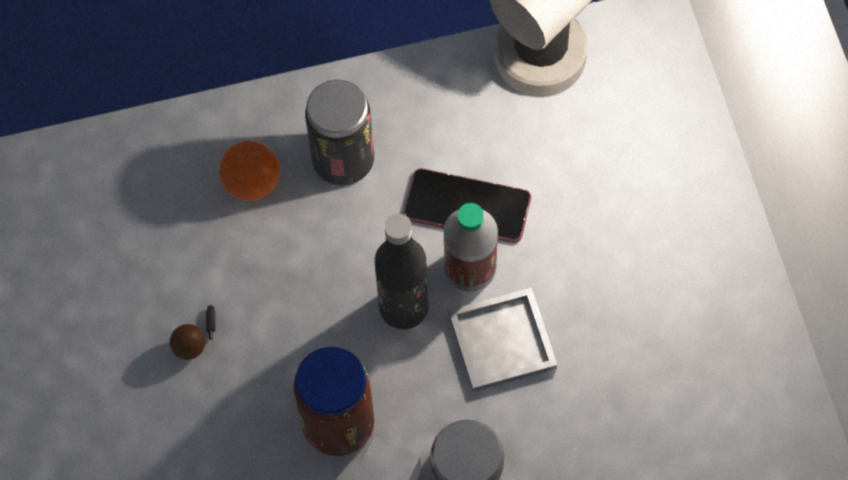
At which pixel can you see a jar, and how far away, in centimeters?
(340, 132), 235.2 centimeters

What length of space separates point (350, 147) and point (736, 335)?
514 mm

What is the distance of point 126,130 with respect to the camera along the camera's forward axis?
2.516 metres

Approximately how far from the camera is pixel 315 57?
10.727 feet

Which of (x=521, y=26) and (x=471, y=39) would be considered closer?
(x=521, y=26)

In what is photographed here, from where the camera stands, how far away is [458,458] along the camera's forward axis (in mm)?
2292

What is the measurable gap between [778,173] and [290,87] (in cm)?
62.8

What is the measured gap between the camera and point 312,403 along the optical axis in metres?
2.203

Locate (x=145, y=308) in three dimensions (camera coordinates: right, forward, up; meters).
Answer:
(-0.337, 2.415, -0.083)

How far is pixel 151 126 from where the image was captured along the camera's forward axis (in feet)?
8.261

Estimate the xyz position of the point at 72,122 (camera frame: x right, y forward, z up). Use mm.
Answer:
(-445, 2522, 149)

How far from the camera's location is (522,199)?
245.6cm

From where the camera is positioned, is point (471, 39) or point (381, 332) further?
point (471, 39)

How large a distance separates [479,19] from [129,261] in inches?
41.00

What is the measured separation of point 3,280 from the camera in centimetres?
243.4

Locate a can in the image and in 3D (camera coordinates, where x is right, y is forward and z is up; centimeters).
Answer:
[467,452], at (5.0, 229.4, -24.5)

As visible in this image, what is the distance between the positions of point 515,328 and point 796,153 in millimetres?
397

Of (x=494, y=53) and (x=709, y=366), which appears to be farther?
(x=494, y=53)

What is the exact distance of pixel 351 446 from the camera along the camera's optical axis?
90.79 inches
